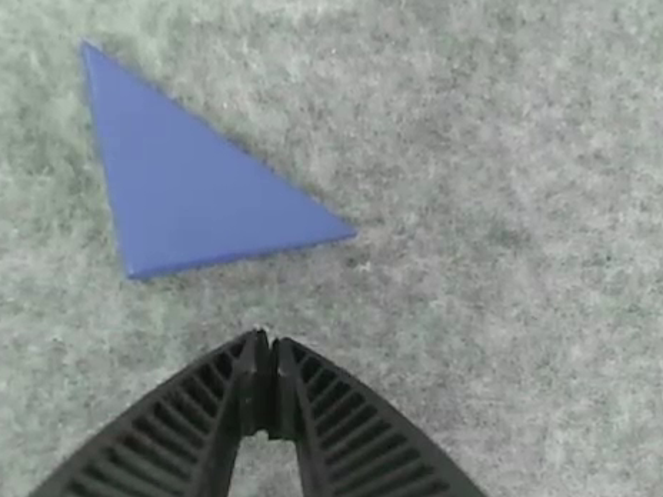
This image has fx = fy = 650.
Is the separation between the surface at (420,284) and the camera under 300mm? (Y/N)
Y

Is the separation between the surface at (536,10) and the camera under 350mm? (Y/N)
Y

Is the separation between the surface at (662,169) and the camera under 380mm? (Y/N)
Y

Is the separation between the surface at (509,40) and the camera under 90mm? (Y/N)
N

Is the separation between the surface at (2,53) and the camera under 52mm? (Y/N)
N

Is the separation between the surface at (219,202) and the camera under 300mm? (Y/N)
Y

